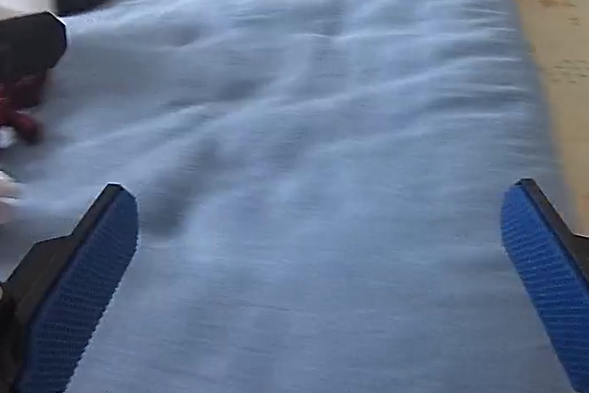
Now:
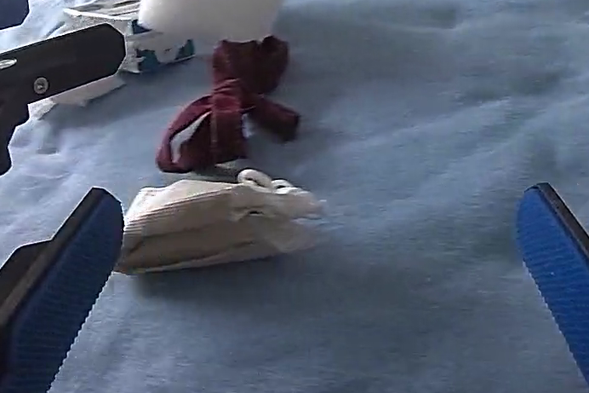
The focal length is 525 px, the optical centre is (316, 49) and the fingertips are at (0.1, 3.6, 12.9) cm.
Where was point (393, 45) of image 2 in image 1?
[132, 64]
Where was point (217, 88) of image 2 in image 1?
out of view
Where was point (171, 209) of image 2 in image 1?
out of view
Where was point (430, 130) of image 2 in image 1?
[130, 132]
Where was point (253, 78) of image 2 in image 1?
[13, 96]
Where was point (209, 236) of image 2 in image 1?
out of view
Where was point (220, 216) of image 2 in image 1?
out of view
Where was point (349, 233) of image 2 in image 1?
[42, 210]
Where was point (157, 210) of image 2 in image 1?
out of view
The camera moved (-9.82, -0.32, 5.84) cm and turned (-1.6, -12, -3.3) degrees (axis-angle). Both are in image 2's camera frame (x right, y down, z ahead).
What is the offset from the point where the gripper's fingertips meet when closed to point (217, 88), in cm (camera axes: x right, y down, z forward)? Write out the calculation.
Same point in image 1: out of view, so can't triangulate
Depth by eye ≈ 27.3 cm
Right of the camera = (x - centre x) * depth / focal length = (217 - 316) * 27.3 / 525 = -5.1 cm
Down from the camera = (y - centre y) * depth / focal length = (88 - 49) * 27.3 / 525 = 2.0 cm
Offset = (right, down, depth) - fingertips = (-5.1, 2.0, 27.3) - (0.1, 3.6, 12.9) = (-5.2, -1.6, 14.4) cm
Would closing now pinch that exact spot? no
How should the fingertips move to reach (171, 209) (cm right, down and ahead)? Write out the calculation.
Same point in image 1: out of view, so can't triangulate
Depth by eye ≈ 17.1 cm
Right of the camera ≈ -5.0 cm
Down from the camera ≈ 5.6 cm
Offset = (right, down, depth) - fingertips = (-5.0, 5.6, 17.1) - (0.1, 3.6, 12.9) = (-5.1, 2.0, 4.2) cm
Would closing now pinch that exact spot? no
